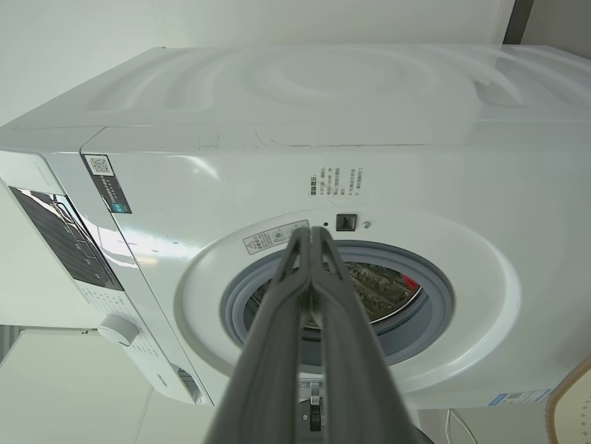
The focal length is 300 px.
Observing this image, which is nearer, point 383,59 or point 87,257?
point 87,257

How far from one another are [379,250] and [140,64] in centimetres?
51.6

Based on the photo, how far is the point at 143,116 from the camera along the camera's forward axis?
325 mm

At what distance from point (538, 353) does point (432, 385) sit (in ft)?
0.617

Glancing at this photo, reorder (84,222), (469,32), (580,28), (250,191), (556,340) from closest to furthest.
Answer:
(250,191)
(84,222)
(556,340)
(580,28)
(469,32)

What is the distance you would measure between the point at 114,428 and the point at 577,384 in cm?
130.7

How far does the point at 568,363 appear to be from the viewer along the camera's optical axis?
508 mm

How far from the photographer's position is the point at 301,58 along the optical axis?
543 millimetres

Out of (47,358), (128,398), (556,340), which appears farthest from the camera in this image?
(47,358)

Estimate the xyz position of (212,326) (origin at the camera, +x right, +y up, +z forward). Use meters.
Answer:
(-0.129, -0.162, 0.478)

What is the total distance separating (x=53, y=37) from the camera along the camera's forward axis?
0.716m

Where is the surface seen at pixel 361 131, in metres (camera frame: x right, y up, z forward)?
(0.061, 0.085, 0.280)

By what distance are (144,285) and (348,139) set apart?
31.0cm

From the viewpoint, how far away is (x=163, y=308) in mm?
420

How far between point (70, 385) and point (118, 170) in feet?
4.448

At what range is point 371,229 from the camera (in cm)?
34.1

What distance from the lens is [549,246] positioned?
32.4cm

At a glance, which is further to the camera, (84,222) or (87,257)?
(87,257)

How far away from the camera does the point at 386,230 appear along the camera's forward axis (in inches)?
13.46

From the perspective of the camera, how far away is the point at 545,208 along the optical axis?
29.1 centimetres

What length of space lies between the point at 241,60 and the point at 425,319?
547 mm

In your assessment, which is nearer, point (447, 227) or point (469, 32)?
point (447, 227)

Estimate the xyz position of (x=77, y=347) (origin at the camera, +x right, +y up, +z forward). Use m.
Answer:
(-0.940, -0.541, 1.319)
